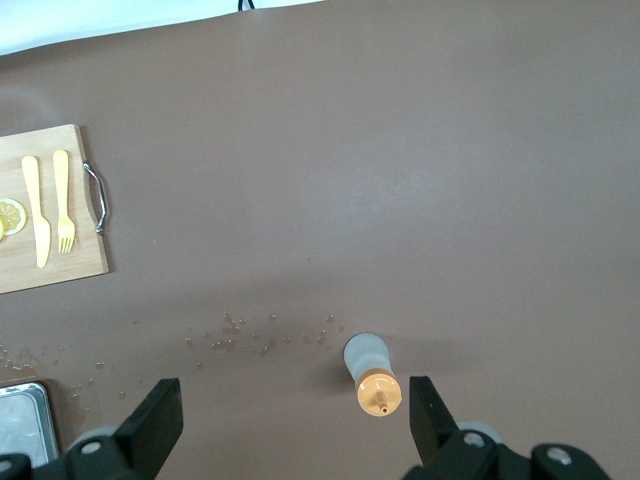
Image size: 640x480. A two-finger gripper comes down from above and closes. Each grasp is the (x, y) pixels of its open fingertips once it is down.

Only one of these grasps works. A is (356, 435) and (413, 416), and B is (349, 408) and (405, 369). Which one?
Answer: B

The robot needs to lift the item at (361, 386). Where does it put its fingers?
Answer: [[348, 396], [404, 376]]

